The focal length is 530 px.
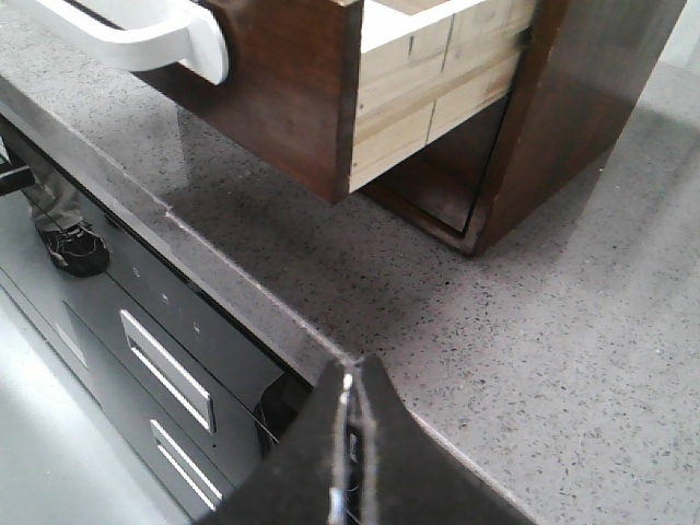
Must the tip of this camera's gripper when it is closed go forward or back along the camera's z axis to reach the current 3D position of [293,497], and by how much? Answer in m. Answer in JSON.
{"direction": "back", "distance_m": 0.051}

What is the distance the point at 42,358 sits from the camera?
1.275 m

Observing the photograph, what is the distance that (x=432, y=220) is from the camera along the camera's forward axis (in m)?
0.366

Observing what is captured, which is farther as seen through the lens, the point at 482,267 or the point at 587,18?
the point at 482,267

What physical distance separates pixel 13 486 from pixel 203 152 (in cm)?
99.7

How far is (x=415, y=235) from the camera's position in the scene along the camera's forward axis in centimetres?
37.5

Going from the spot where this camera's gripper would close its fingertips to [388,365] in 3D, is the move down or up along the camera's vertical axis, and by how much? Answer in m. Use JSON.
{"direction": "down", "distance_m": 0.031}

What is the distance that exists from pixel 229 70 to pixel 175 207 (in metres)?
0.179

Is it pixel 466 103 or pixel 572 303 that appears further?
pixel 572 303

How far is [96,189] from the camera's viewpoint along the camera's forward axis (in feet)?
1.550

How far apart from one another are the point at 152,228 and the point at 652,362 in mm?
346

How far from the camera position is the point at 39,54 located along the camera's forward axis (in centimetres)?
51.3

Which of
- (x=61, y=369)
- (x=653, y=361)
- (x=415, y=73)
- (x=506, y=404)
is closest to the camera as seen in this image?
(x=415, y=73)

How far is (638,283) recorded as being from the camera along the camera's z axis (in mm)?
361

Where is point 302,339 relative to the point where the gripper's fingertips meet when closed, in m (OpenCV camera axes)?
(-0.031, 0.020, 0.198)

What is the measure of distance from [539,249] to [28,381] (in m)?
1.254

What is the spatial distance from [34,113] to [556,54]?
42.3cm

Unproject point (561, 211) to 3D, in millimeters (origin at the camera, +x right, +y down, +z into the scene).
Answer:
(160, -30, 414)

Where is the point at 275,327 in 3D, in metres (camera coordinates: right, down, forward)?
(-0.049, 0.048, 0.333)

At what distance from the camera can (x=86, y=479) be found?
108.0cm

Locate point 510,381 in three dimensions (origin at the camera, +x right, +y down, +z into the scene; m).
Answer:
(0.085, 0.071, 0.293)

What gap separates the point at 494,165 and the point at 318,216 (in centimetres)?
13.0

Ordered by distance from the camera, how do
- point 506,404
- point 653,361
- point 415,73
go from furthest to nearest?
point 653,361 > point 506,404 > point 415,73

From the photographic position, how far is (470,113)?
0.268 m

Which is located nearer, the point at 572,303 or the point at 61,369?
the point at 572,303

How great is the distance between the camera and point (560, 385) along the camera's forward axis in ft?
0.963

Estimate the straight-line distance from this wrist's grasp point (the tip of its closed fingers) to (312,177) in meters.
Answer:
0.115
